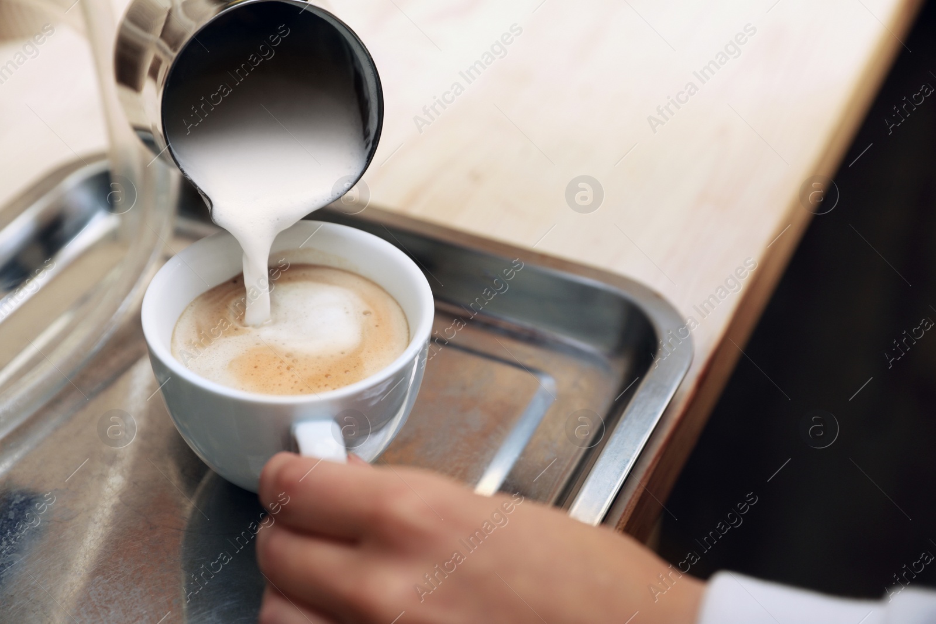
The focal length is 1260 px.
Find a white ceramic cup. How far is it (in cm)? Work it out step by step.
Pixel: (288, 417)
Edge pixels: (161, 386), (430, 322)
Apparent size = √((430 - 161)² + (386 - 322)²) = 277 px
True size ≈ 9.2 cm
Distance = focal length × true size / apparent size = 1260 × 9.2 / 277 = 41.8 cm
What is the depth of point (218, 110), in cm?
44.8
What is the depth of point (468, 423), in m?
0.498
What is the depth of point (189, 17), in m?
0.412
